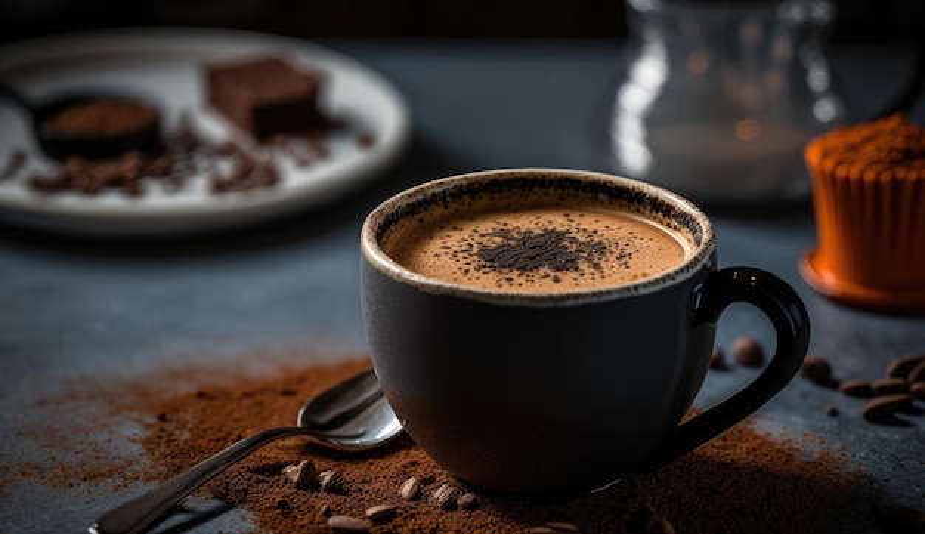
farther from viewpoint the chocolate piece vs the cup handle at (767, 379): The chocolate piece
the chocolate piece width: 3.5 centimeters
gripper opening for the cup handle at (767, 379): 2.8 centimeters
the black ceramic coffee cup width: 10.5 centimeters
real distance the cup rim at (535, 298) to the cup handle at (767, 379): 6.9 centimeters
